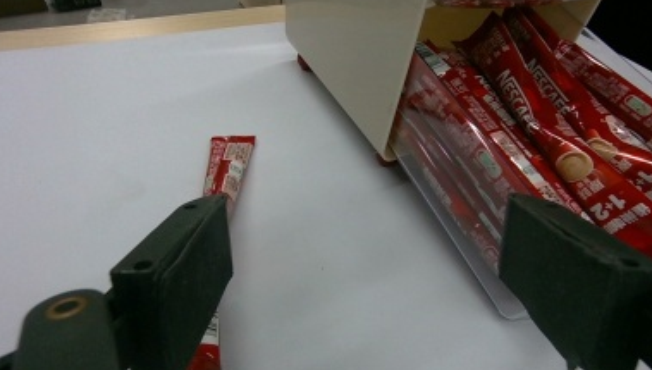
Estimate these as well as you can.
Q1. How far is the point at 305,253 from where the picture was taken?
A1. Close to 18.6 cm.

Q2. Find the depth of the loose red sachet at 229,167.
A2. The loose red sachet at 229,167 sits about 20.4 cm away.

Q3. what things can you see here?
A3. red nescafe sachets, a cream dispenser with a clear tray, a white tabletop, dark gripper fingers

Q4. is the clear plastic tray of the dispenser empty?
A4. no, it's full of red sachets.

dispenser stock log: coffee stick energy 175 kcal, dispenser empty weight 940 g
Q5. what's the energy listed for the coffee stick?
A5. the coffee stick is listed at 175 kcal.

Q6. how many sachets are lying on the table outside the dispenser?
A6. just one

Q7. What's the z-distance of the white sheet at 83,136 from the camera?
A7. The camera is 23.3 cm from the white sheet at 83,136.

